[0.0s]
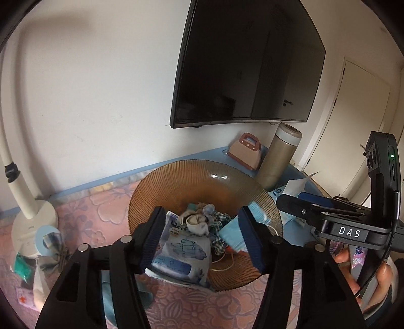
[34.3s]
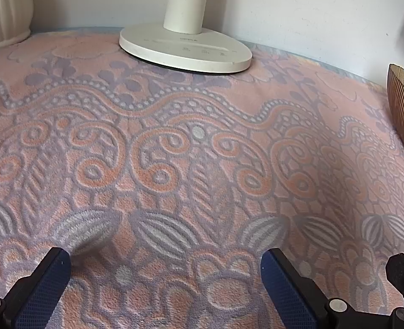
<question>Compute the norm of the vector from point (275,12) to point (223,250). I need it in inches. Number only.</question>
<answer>15.1</answer>
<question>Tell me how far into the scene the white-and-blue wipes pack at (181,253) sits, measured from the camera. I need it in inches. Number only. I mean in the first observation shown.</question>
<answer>6.1</answer>
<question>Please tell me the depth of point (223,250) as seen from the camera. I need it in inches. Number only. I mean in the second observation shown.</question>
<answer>5.1</answer>
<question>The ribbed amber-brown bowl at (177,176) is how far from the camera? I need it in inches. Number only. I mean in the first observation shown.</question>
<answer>12.8</answer>
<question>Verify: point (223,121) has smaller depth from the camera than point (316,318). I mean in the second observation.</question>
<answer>No.</answer>
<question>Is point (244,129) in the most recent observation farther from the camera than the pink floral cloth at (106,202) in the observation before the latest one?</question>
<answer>No.</answer>
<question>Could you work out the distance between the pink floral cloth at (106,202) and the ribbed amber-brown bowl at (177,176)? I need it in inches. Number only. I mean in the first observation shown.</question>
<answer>6.6</answer>
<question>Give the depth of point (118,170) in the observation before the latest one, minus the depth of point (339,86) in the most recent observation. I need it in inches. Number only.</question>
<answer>2.1</answer>
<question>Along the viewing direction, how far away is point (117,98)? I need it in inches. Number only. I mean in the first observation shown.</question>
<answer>10.6</answer>
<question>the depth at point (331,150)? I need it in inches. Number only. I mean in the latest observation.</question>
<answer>8.5</answer>
